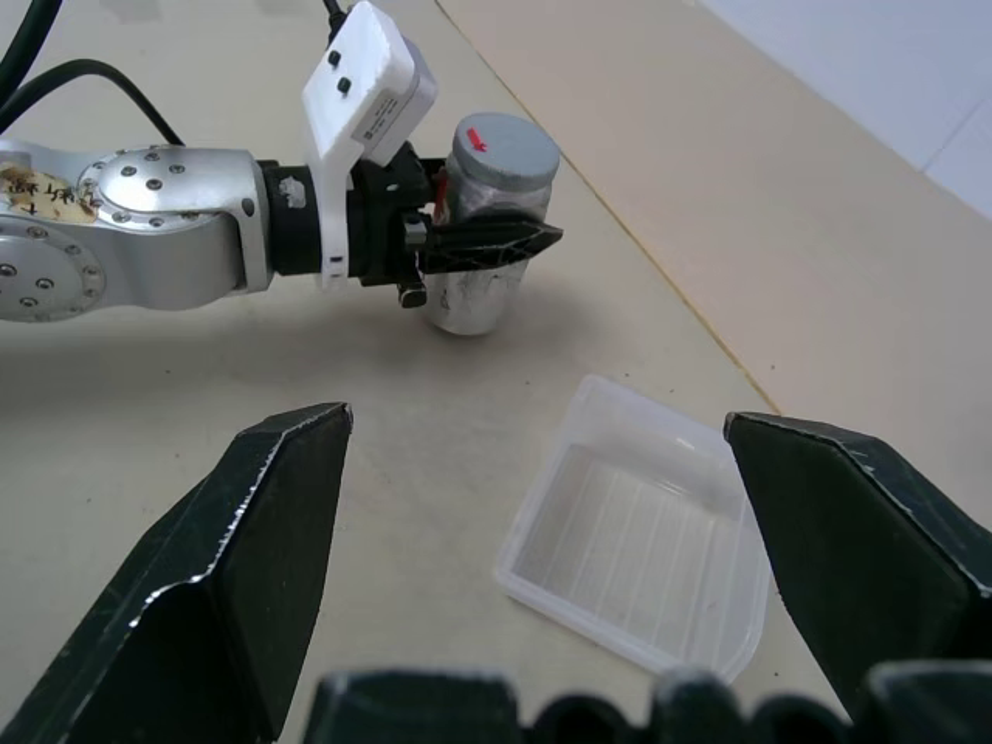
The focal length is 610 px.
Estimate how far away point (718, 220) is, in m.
0.47
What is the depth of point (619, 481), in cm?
30.8
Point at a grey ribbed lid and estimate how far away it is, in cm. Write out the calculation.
Position in the image: (504, 151)
Edge pixels: (455, 139), (559, 165)
Apparent size = √((559 - 455)² + (165 - 139)²) = 107 px
True size ≈ 5.0 cm
Depth = focal length · true size / apparent size = 610 · 5.0 / 107 = 28.5 cm
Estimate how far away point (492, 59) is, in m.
0.56
